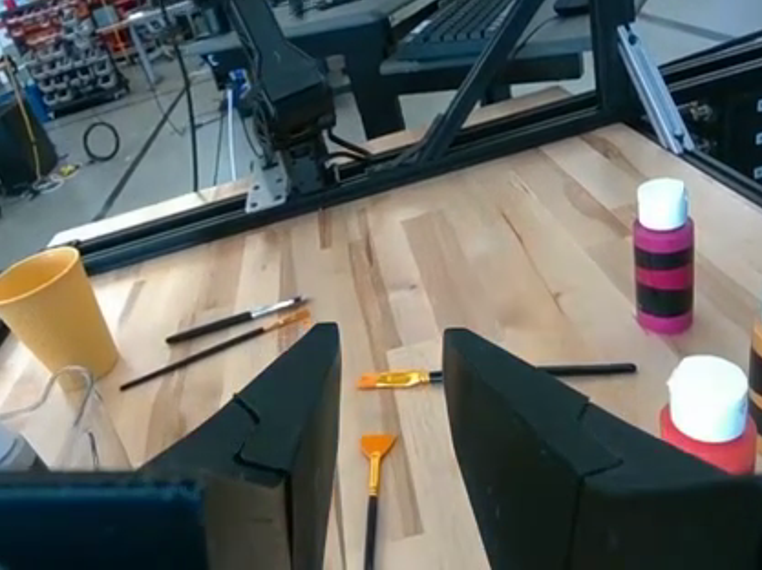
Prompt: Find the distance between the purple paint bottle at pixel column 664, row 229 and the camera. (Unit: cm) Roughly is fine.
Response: 39 centimeters

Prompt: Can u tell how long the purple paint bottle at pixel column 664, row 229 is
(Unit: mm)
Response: 107 millimeters

